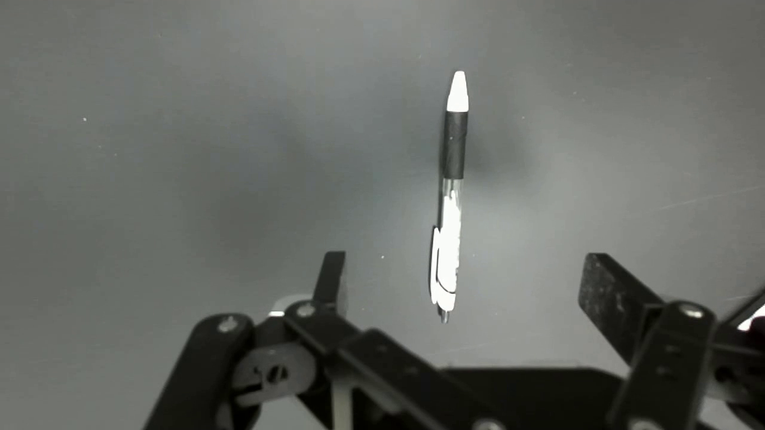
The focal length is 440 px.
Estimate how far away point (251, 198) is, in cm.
24.3
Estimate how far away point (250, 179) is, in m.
0.240
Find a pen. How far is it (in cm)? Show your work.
Pixel: (444, 251)
Opposite edges: (441, 319), (456, 72)
Size in the image = √((456 - 441)² + (319 - 72)²) = 247 px
Actual size ≈ 14.0 cm
Depth = focal length × actual size / size in the image = 440 × 14.0 / 247 = 24.9 cm
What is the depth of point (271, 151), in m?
0.236
